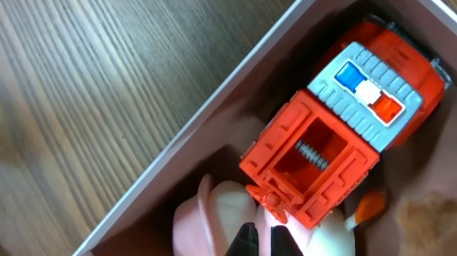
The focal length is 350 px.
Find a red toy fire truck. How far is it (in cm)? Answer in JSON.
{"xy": [370, 98], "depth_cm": 13.5}
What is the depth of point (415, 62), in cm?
15.4
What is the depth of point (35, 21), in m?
0.271
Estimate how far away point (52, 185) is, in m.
0.282
